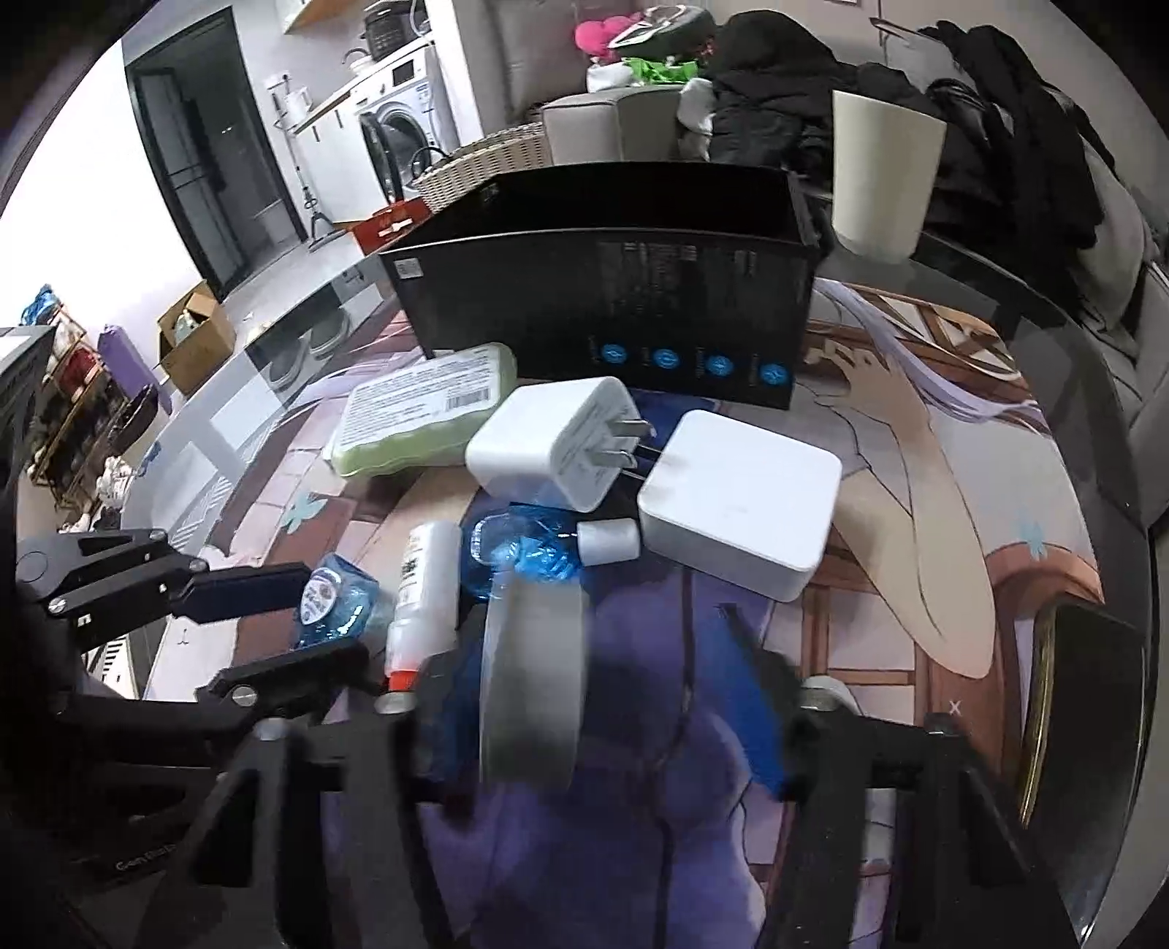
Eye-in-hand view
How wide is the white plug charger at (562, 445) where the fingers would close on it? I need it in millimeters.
53 millimeters

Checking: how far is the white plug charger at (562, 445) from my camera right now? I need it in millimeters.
125 millimeters

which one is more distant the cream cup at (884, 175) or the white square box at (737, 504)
The cream cup

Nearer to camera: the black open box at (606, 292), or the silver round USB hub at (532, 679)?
The silver round USB hub

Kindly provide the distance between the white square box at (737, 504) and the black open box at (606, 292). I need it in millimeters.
91 millimeters

